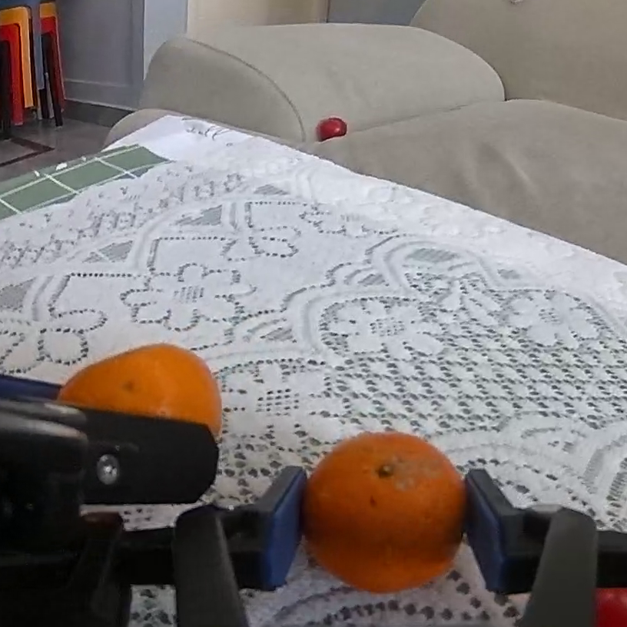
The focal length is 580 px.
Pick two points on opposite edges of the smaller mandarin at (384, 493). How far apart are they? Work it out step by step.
True span ≈ 3.7 cm
Edges: (384, 432), (384, 593)
Span in the image = 593 - 432 = 161 px
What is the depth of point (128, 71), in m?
1.929
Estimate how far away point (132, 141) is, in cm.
52.0
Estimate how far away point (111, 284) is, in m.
0.275
